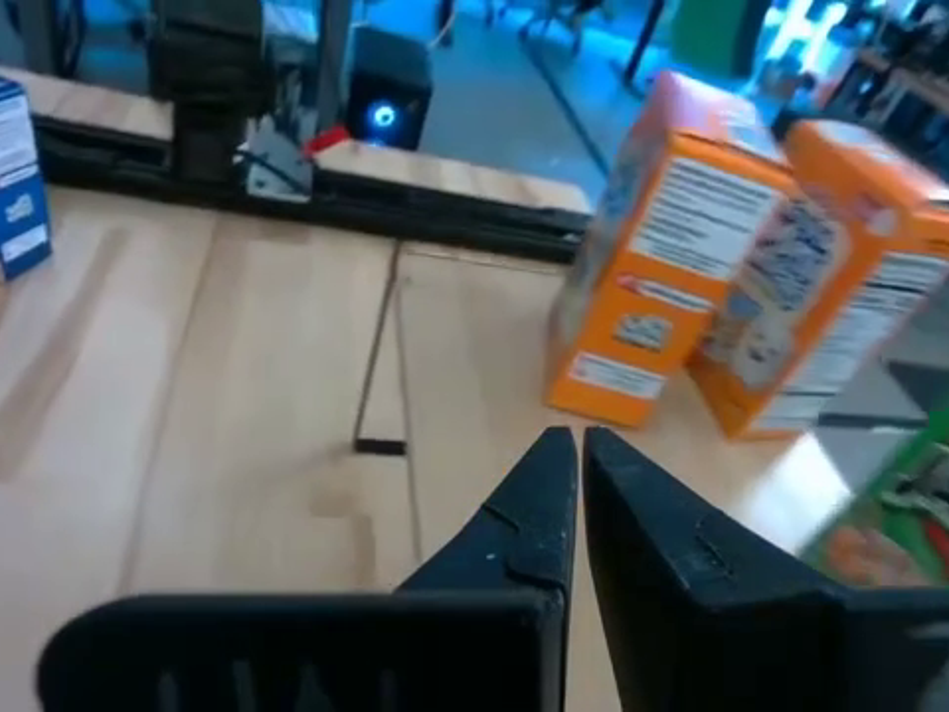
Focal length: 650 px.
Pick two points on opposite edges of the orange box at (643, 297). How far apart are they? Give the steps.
Actual size ≈ 13.4 cm
Edge pixels: (586, 413), (744, 98)
Apparent size = sqrt((744 - 586)^2 + (413 - 98)^2) = 352 px
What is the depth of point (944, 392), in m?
2.476
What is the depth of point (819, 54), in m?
4.082
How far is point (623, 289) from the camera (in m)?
0.228
